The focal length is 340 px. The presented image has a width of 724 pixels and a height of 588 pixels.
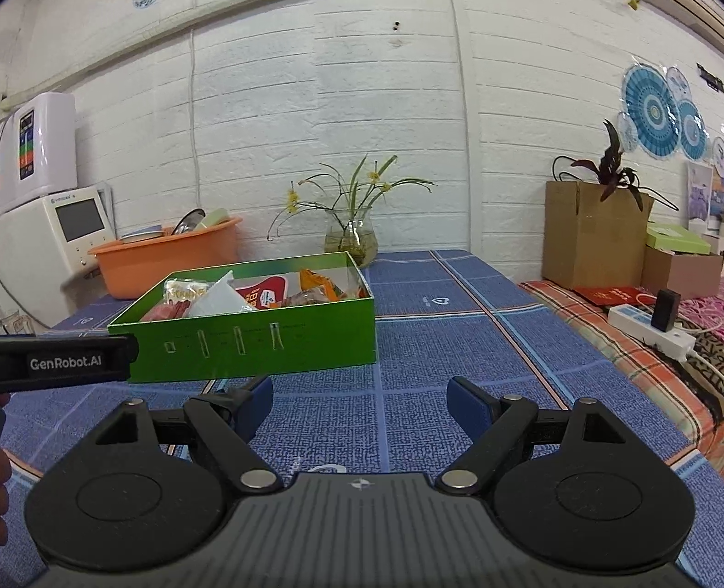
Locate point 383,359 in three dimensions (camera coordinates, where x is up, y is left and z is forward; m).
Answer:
(-0.067, -0.022, 0.343)

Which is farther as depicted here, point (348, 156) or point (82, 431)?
point (348, 156)

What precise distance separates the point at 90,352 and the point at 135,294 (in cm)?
57.7

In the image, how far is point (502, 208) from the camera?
2.576 ft

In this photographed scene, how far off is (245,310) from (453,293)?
0.32 meters

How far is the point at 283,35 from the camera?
2.100 feet

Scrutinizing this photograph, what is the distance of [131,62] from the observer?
0.62 m

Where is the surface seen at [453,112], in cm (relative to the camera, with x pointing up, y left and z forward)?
(43.1, -21.6, 71.1)

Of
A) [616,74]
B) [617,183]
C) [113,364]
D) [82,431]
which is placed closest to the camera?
[113,364]

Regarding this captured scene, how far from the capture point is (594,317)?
0.55 m

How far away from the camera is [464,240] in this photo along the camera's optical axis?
0.81 meters

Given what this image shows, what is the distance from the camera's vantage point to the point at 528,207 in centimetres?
78.2

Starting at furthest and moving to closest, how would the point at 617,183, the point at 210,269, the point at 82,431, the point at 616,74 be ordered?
the point at 616,74 > the point at 617,183 > the point at 210,269 > the point at 82,431

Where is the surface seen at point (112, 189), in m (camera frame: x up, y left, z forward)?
(0.296, 0.704, 0.747)

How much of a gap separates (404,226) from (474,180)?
8.10 inches

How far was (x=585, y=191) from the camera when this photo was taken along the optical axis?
61.4 centimetres

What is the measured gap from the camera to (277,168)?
75.4cm

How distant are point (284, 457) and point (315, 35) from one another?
2.791 ft

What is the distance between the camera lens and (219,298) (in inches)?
13.59

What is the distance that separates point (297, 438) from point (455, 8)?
0.94 meters

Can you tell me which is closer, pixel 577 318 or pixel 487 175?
pixel 577 318

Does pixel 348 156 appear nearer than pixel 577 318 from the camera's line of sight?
No

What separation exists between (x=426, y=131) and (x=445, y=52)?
0.22 metres
